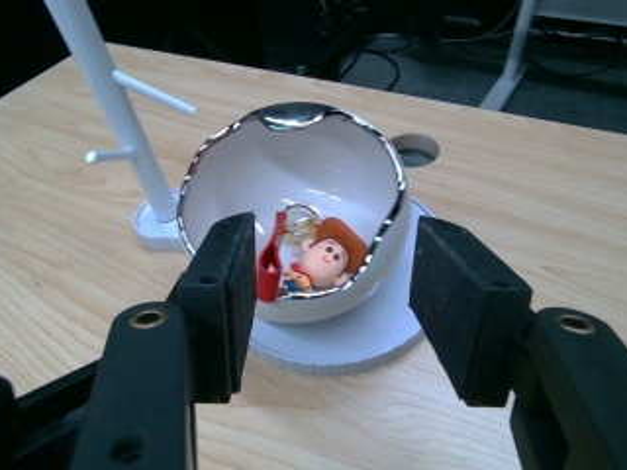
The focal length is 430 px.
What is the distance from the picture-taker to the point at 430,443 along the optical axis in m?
0.231

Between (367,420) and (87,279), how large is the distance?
24.1 cm

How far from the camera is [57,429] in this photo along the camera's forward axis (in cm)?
6.1

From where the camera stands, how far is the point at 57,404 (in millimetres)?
64

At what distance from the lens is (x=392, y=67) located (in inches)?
69.77

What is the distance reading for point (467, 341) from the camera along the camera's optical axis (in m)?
0.080

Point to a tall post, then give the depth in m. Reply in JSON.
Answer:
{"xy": [106, 96], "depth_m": 0.266}

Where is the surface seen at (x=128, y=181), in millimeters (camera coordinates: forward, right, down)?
(411, -182, -53)

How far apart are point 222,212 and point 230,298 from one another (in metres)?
0.218

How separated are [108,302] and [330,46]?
161.6cm

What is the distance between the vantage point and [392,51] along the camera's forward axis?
1.862 m

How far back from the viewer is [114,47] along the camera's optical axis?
627 millimetres

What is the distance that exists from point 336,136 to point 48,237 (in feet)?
0.912

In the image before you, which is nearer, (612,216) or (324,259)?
(324,259)

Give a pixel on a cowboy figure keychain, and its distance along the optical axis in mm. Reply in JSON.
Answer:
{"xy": [318, 259], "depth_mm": 254}

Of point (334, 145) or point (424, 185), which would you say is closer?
point (334, 145)

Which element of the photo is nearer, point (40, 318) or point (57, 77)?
point (40, 318)

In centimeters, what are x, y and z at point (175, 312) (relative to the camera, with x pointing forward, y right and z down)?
(7.1, -2.3, 1.3)

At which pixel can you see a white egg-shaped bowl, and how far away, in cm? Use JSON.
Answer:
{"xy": [298, 177], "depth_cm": 31.2}

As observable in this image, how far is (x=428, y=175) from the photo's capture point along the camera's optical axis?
14.62 inches
